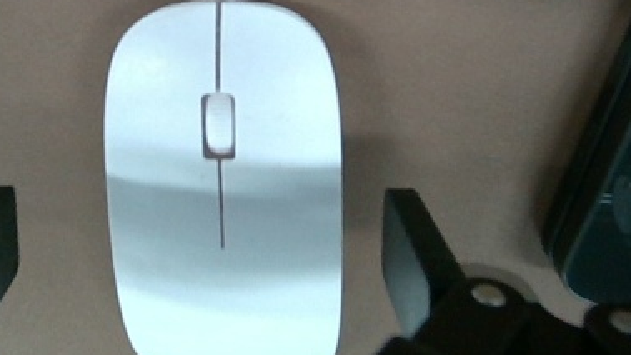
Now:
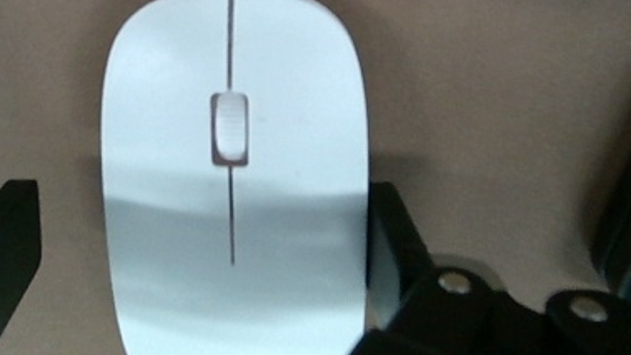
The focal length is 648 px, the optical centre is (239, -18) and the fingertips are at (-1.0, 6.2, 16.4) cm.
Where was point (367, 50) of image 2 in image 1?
[339, 56]
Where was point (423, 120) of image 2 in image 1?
[390, 119]
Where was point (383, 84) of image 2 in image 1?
[354, 86]
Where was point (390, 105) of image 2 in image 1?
[360, 105]
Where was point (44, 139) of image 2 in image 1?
[49, 138]
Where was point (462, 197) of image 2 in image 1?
[426, 189]
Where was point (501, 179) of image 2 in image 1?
[461, 171]
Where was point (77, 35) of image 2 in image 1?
[80, 44]
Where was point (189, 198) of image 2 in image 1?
[183, 189]
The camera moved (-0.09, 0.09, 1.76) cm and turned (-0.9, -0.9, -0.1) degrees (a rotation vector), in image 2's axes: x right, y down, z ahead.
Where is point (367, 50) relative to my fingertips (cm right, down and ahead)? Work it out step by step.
Match in image 1: (339, 56)
Lens distortion: small
Corrected for the turn = (339, 56) rotated by (0.9, 0.9, 0.1) degrees = (349, 46)
Parallax in x = 349 - 367 = -18 px
Pixels from centre = 349 - 239 = 110 px
Depth = (focal length · move right - pixels from centre · move ahead) / parallax = (648 · (-0.09) - 110 · 1.76) / (-18) = (-58.32 - 193.6) / (-18) = -251.92 / (-18) = 14.0 cm
Right of the camera = (x - centre x) · depth / focal length = (367 - 239) · 14.0 / 648 = 2.8 cm
Down from the camera = (y - centre y) · depth / focal length = (50 - (-18)) · 14.0 / 648 = 1.5 cm
From the fingertips = (right, down, depth) - fingertips = (2.8, 1.5, 14.0) - (-1.0, 6.2, 16.4) = (3.8, -4.7, -2.4) cm
Between the fingers? no
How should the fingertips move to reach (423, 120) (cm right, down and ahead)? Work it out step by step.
Match in image 1: (390, 119)
Lens distortion: small
Corrected for the turn = (390, 119) rotated by (0.9, 0.9, 0.1) degrees = (400, 109)
Parallax in x = 400 - 423 = -23 px
Pixels from centre = 400 - 239 = 161 px
Depth = (focal length · move right - pixels from centre · move ahead) / parallax = (648 · (-0.09) - 161 · 1.76) / (-23) = (-58.32 - 283.36) / (-23) = -341.68 / (-23) = 14.9 cm
Right of the camera = (x - centre x) · depth / focal length = (423 - 239) · 14.9 / 648 = 4.2 cm
Down from the camera = (y - centre y) · depth / focal length = (120 - (-18)) · 14.9 / 648 = 3.2 cm
From the fingertips = (right, down, depth) - fingertips = (4.2, 3.2, 14.9) - (-1.0, 6.2, 16.4) = (5.2, -3.0, -1.5) cm
Between the fingers? no
